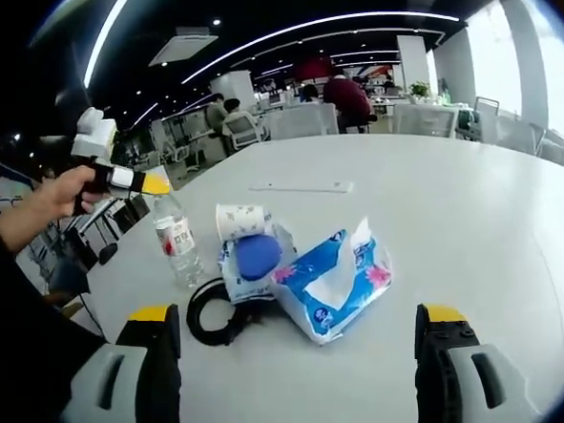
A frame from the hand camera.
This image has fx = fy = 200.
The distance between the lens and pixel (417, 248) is 27.3 centimeters.
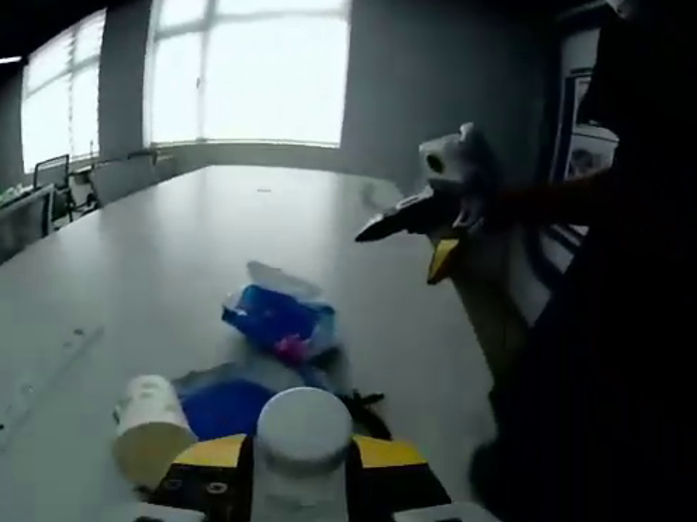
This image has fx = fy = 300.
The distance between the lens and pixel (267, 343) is 32.1 centimeters.
